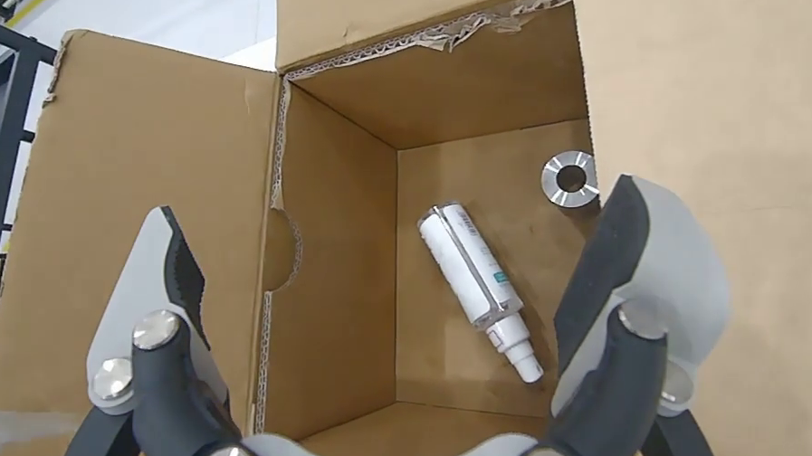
If the gripper fingers can only open to 3 inches, is the white bottle narrow enough to fit between them? Format: JSON

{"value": true}

Down or up: in the picture, where is the brown cardboard box at pixel (749, 137) compared with the white bottle? Format: JSON

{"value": "up"}

left or right: which way does the brown cardboard box at pixel (749, 137) go to reach the white bottle? Format: JSON

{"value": "left"}

Camera-relative depth: does the white bottle move closer or farther to get to the brown cardboard box at pixel (749, 137)? Format: JSON

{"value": "closer"}

